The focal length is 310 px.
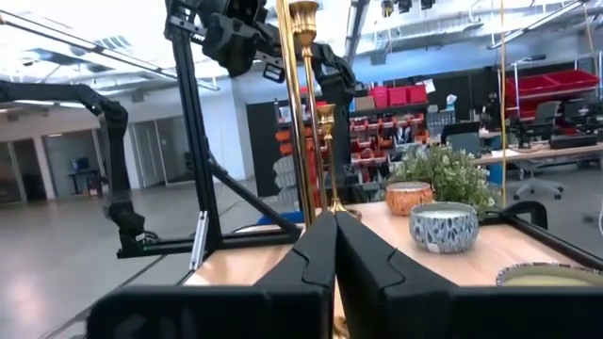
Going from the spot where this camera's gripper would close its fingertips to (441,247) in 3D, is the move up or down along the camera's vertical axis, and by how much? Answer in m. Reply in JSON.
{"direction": "down", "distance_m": 0.049}

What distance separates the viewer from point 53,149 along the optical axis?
5.155 meters

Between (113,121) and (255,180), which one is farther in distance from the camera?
(255,180)

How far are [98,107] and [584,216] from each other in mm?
3776

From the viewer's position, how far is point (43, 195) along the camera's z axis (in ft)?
16.643

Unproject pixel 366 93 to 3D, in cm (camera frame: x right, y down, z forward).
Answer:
(48.3, -60.1, 236.1)

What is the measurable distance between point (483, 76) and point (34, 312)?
6034mm

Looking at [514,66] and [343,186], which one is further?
[514,66]

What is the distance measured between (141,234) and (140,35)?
4.373m

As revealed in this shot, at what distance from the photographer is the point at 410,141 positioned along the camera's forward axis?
2.305 meters

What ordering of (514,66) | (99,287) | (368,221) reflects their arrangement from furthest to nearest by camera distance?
(514,66)
(99,287)
(368,221)

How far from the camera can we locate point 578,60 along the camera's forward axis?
467.2 cm

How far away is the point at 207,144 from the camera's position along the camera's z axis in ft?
2.611

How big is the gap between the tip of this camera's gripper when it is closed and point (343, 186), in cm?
63.3

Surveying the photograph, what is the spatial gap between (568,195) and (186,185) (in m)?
5.565

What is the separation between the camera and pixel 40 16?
357.4 cm

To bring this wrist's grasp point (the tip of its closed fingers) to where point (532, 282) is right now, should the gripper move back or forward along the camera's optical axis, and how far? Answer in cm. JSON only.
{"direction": "forward", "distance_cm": 5.5}

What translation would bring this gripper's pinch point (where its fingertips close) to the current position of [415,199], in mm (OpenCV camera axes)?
(135, 17, 286)

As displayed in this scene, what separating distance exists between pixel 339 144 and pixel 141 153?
5377mm

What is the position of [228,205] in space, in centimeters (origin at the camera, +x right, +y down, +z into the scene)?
(-122.7, 56.0, 502.5)

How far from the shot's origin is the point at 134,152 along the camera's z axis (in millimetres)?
5278

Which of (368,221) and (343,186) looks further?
(343,186)

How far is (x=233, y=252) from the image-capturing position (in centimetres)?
77.5

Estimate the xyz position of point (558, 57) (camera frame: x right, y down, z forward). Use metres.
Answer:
(3.953, -1.764, 4.705)

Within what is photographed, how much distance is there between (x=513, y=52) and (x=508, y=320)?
6067mm

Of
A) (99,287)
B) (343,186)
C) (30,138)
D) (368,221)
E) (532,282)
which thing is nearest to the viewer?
(532,282)

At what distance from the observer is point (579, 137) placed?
2164 mm
